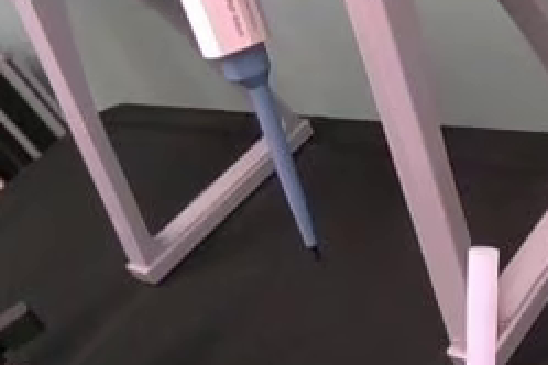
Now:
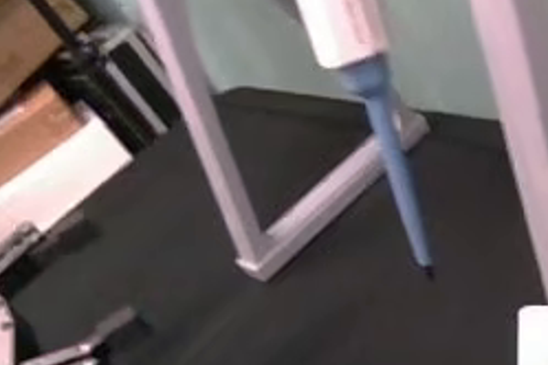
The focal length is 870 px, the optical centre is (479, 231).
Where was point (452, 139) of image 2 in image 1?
[336, 144]
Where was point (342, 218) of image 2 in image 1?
[230, 220]
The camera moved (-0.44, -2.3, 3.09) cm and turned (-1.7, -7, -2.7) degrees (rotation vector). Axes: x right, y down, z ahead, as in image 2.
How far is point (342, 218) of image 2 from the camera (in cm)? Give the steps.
Match in image 1: (230, 220)
Lens distortion: small
Corrected for the turn = (230, 220) rotated by (1.7, 7, 2.7) degrees = (343, 186)
Shift in y = 186 − 218 = -32 px
Pixels from centre = 186 − 231 = -45 px
Depth = (focal length × move down − pixels from centre × move ahead) ÷ shift = (870 × (-2.3) − (-45) × 3.09) ÷ (-32) = (-2001 − (-139.05)) ÷ (-32) = -1861.95 ÷ (-32) = 58.2 cm
